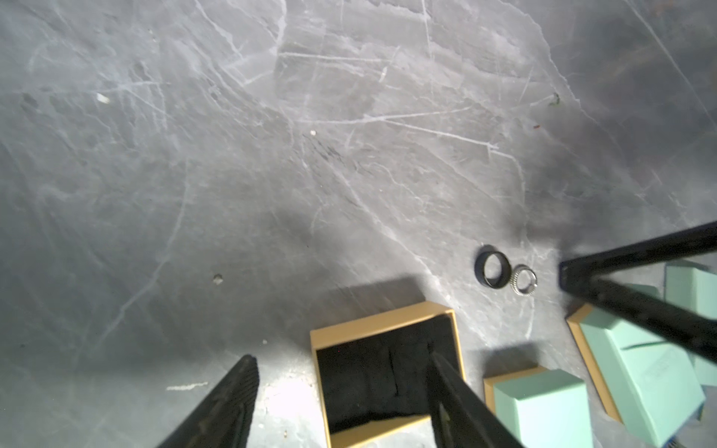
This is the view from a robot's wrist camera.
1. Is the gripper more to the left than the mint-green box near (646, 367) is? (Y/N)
Y
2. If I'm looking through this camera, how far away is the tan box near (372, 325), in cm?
13.6 cm
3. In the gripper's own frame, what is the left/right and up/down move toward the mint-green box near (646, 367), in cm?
right by 18.5 cm, down by 5.5 cm
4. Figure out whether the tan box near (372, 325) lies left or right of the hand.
right
